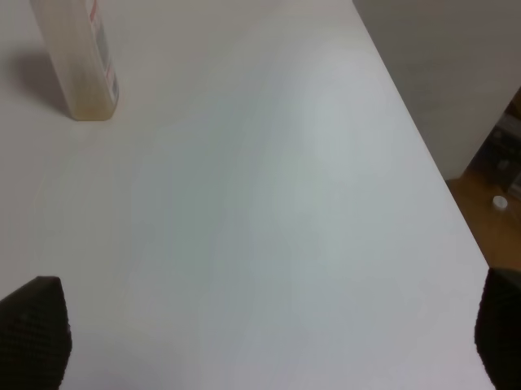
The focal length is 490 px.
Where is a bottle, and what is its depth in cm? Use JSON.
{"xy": [78, 59], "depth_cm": 42.6}
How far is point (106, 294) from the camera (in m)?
0.357
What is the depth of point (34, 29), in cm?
56.5
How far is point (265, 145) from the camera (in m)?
0.469
